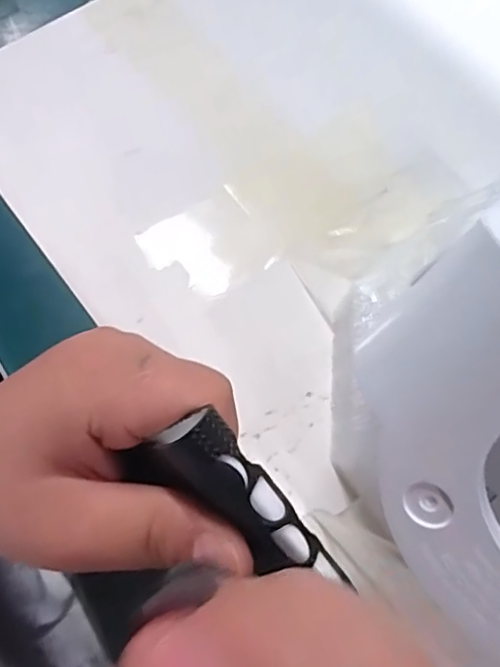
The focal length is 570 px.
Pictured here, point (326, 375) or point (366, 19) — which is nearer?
point (326, 375)

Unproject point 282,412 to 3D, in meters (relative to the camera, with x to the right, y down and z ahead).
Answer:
(0.012, 0.030, 0.234)

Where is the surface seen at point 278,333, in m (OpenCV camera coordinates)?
(0.011, -0.001, 0.244)

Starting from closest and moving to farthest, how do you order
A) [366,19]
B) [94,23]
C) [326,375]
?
[326,375]
[94,23]
[366,19]

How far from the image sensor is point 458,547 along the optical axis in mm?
137

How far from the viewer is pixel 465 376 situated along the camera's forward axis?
128 mm

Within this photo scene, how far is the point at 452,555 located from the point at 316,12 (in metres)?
0.300

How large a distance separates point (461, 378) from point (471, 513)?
3.1 centimetres

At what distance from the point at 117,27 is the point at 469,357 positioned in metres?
0.261

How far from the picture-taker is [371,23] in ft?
1.079

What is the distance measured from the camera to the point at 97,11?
284mm

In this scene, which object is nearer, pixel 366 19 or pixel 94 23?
pixel 94 23

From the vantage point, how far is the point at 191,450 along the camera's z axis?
0.136 meters

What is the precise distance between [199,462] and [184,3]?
0.270 meters

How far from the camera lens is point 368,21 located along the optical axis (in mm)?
329

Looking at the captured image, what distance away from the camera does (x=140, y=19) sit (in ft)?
0.949

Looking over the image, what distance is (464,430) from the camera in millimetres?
129

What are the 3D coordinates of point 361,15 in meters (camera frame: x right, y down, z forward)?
(0.067, -0.193, 0.326)

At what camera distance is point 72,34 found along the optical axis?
278mm

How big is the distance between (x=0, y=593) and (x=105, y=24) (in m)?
0.309

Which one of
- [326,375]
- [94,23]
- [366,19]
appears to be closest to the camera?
[326,375]

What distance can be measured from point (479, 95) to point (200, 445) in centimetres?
31.4
